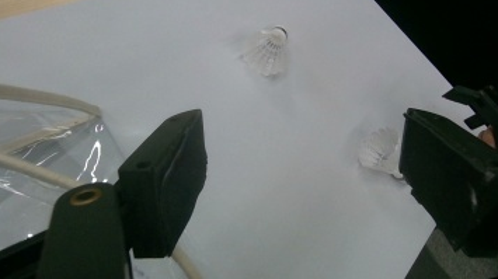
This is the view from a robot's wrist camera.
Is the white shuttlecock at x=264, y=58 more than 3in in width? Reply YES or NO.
NO
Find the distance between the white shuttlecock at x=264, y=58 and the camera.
0.424m
